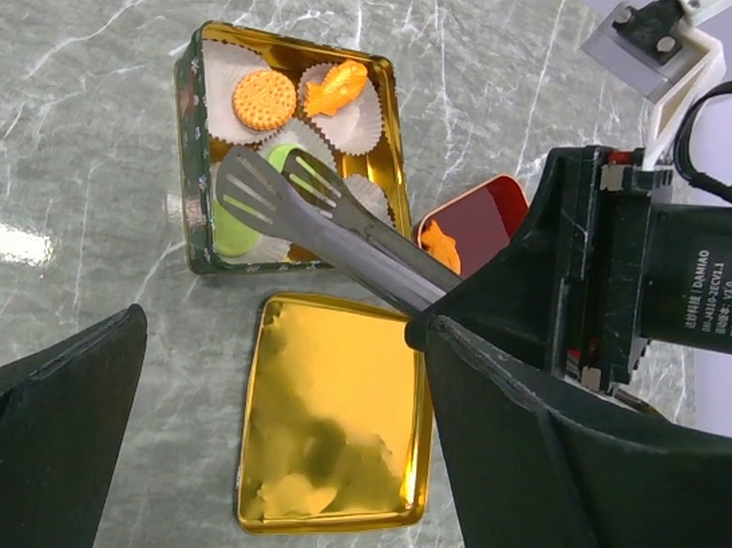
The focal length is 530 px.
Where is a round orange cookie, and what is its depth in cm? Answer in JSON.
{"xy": [266, 96], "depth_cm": 39.9}
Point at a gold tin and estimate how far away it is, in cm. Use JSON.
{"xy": [337, 417], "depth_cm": 42.4}
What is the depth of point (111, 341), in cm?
12.4
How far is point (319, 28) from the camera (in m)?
0.466
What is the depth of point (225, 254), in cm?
38.1
